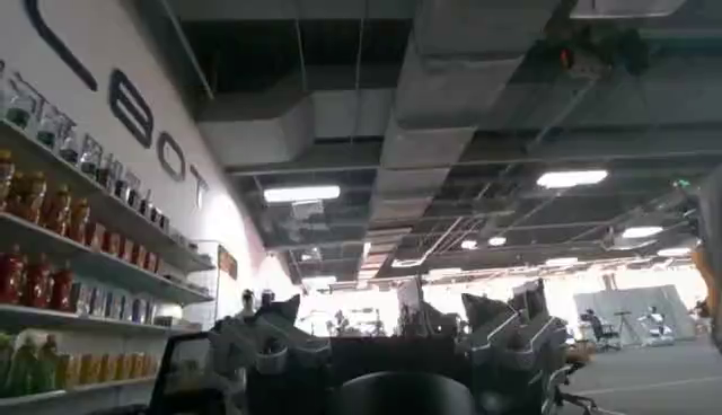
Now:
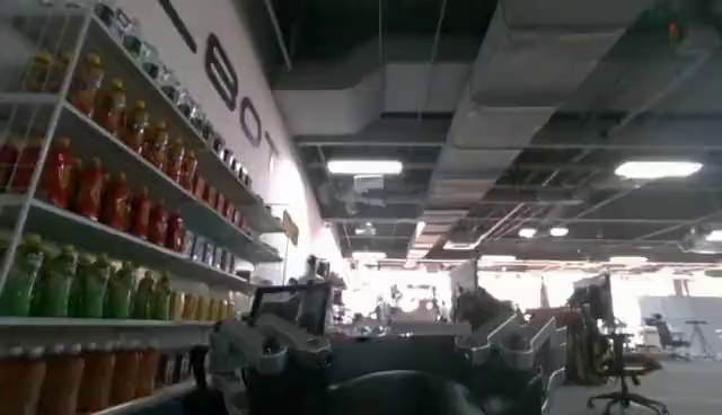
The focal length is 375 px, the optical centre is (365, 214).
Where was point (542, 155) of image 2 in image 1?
[471, 171]
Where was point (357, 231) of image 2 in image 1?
[303, 257]
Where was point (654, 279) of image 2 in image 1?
[587, 276]
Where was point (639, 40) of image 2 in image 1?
[541, 64]
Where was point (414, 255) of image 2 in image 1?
[364, 276]
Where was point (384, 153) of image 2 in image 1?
[321, 179]
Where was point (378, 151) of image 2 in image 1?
[315, 177]
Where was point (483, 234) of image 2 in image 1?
[428, 249]
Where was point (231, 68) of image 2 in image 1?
[144, 103]
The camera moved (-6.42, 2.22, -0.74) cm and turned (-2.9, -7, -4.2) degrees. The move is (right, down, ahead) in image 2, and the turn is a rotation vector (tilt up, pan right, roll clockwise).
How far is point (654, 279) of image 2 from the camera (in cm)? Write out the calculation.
Same point in image 1: (587, 276)
Lens distortion: small
Corrected for the turn = (587, 276) rotated by (2.9, 7, 4.2) degrees = (647, 280)
Parallax in x = 647 - 654 = -7 px, too small to triangulate
Depth by eye ~ 197.9 cm
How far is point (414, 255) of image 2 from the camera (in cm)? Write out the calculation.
Same point in image 1: (364, 276)
Lens distortion: small
Corrected for the turn = (364, 276) rotated by (2.9, 7, 4.2) degrees = (406, 258)
Parallax in x = 406 - 414 = -8 px, too small to triangulate
Depth by eye ~ 205.7 cm
